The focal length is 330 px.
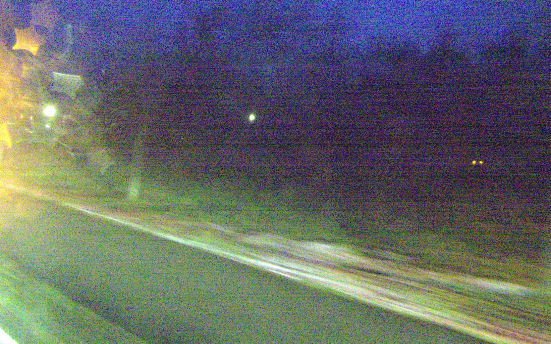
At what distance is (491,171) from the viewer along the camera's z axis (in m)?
10.7

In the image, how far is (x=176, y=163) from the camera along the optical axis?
14.9 meters

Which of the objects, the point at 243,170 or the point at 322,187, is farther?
the point at 243,170

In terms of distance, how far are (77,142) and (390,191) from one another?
2032cm

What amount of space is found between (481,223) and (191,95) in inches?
607

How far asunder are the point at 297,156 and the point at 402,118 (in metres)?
4.82

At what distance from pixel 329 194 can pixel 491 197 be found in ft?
15.5

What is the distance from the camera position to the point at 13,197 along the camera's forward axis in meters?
8.53

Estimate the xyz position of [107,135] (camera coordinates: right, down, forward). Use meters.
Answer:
(-9.47, -2.00, 18.57)

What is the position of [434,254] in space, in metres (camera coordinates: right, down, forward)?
(3.80, 1.90, 7.74)

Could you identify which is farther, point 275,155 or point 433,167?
point 275,155

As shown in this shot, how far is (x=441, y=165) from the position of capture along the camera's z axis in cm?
1134

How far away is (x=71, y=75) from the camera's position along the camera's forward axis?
19973 mm

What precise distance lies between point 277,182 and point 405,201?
14.9ft

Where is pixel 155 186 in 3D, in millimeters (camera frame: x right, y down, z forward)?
(-4934, 551, 13416)

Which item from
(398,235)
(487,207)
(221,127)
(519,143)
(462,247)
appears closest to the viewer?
(462,247)

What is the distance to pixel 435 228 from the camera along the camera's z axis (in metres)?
8.74

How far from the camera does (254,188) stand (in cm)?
1215

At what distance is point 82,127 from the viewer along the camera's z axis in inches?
921

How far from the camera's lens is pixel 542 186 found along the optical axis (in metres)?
9.67

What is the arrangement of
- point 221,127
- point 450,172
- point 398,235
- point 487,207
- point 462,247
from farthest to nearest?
point 221,127 > point 450,172 > point 487,207 > point 398,235 > point 462,247

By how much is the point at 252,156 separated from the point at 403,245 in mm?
7610

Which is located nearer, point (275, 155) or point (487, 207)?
point (487, 207)
